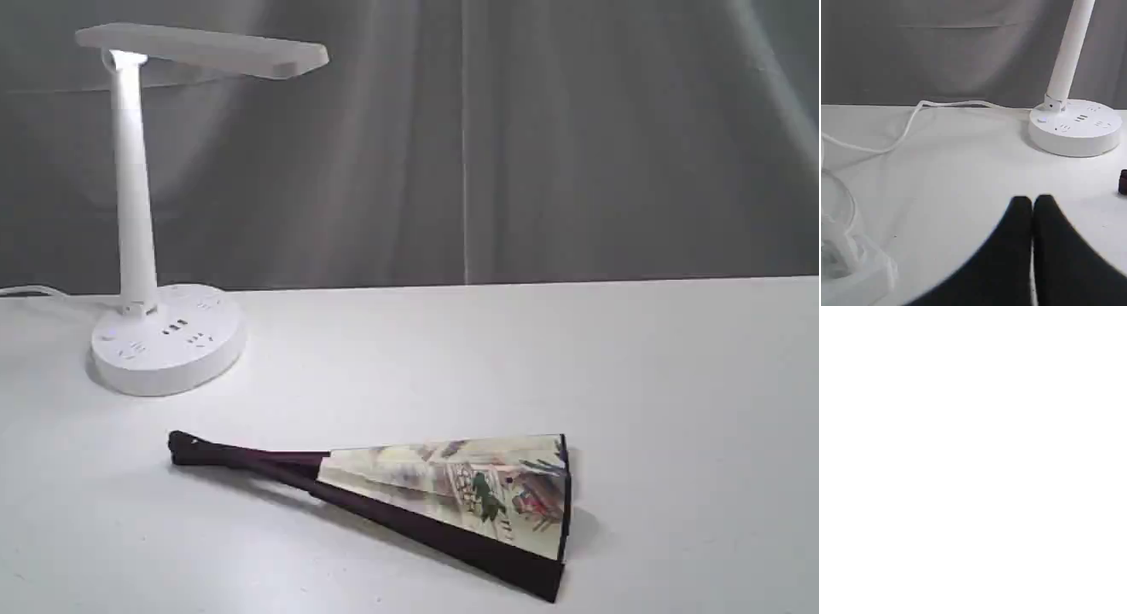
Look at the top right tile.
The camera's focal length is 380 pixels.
lateral correction for the white power strip near (824, 280): 166 mm left
the white power strip near (824, 280) approach depth from the fingertips: 150 mm
gripper-frame up/down to the white power strip near (824, 280): 153 mm down
